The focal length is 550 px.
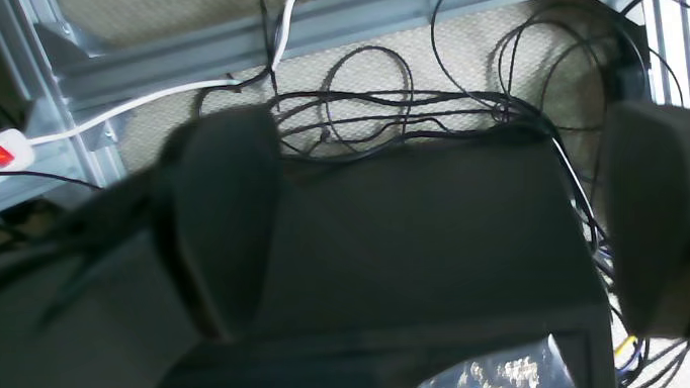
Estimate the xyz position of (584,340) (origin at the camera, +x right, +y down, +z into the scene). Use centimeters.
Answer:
(13.0, 8.0, 28.3)

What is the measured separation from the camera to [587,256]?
315mm

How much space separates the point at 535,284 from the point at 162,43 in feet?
1.166

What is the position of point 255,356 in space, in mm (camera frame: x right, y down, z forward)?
(-50, 95, 343)

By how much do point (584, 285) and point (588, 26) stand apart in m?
0.223

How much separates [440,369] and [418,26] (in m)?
0.266

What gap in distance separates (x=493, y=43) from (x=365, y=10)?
0.346ft

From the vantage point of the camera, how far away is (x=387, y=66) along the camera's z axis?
0.457 m

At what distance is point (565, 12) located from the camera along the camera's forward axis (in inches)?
16.03

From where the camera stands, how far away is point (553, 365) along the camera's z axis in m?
0.290

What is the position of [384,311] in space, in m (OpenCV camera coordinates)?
(0.025, 0.069, 0.326)

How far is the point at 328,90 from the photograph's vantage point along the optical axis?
47.1cm

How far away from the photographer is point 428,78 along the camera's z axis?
0.452 m

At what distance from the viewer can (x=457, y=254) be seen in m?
0.347

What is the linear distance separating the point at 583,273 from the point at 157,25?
1.307ft

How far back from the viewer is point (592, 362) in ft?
0.932

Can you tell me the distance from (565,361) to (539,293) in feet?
0.127

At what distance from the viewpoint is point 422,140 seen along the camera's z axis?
468 mm
